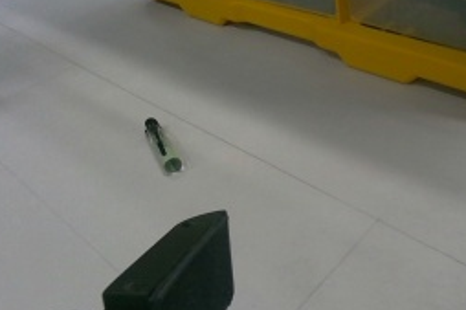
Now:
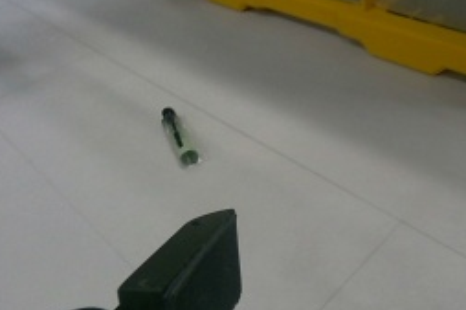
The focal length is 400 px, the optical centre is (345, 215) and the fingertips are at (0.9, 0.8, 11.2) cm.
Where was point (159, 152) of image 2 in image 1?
[143, 161]
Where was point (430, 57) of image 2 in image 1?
[403, 67]
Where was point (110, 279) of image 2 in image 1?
[96, 284]
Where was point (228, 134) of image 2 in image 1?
[211, 143]
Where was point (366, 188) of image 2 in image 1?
[344, 190]
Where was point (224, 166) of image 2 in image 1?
[208, 172]
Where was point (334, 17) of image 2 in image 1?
[311, 30]
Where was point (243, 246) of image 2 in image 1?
[235, 247]
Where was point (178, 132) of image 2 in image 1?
[162, 142]
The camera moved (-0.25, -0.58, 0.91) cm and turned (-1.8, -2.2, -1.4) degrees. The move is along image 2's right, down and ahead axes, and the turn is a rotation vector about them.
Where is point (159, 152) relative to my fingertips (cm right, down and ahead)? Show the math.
In image 1: (143, 161)
Lens distortion: small
With the camera's turn undone = (143, 161) rotated by (1.8, 2.2, 1.4) degrees = (162, 145)
Parallax in y = 145 − 152 = -7 px, too small to triangulate
Depth by eye ≈ 23.1 cm
Right of the camera = (x − centre x) × depth ÷ focal length = (159 − 345) × 23.1 ÷ 400 = -10.7 cm
Down from the camera = (y − centre y) × depth ÷ focal length = (152 − 215) × 23.1 ÷ 400 = -3.6 cm
From the fingertips = (right, down, depth) − fingertips = (-10.7, -3.6, 23.1) − (0.9, 0.8, 11.2) = (-11.6, -4.4, 11.9) cm
Between the fingers? no
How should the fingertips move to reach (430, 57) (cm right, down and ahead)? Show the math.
In image 1: (403, 67)
Lens distortion: small
With the camera's turn undone = (403, 67) rotated by (1.8, 2.2, 1.4) degrees = (423, 53)
Parallax in x = 423 − 430 = -7 px, too small to triangulate
Depth by eye ≈ 23.5 cm
Right of the camera = (x − centre x) × depth ÷ focal length = (430 − 345) × 23.5 ÷ 400 = 5.0 cm
Down from the camera = (y − centre y) × depth ÷ focal length = (57 − 215) × 23.5 ÷ 400 = -9.3 cm
From the fingertips = (right, down, depth) − fingertips = (5.0, -9.3, 23.5) − (0.9, 0.8, 11.2) = (4.1, -10.1, 12.3) cm
Between the fingers? no
